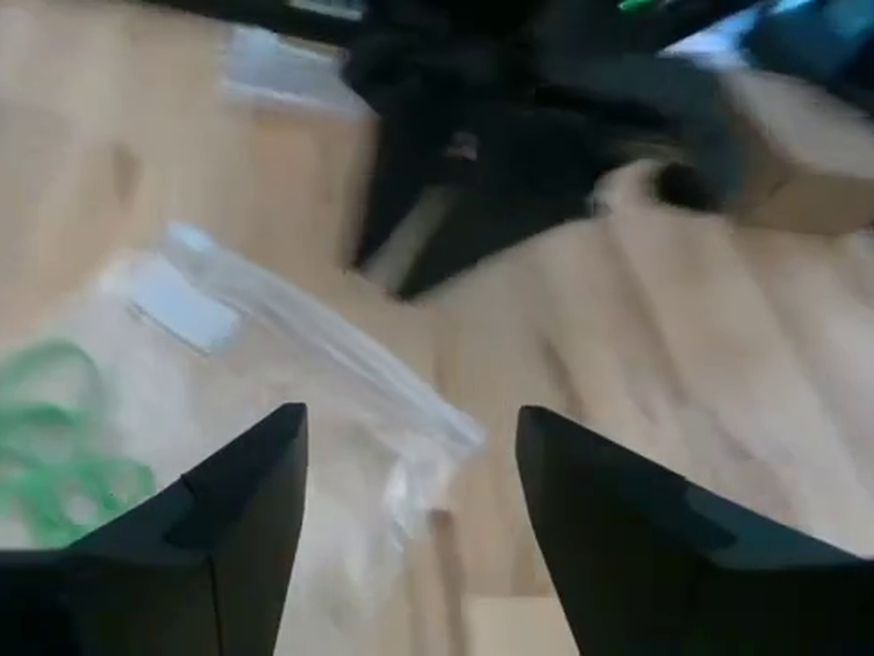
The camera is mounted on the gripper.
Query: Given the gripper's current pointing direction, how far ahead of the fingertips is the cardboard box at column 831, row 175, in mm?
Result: Around 285mm forward.
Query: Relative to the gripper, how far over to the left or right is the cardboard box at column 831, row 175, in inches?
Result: Roughly 11.1in right.
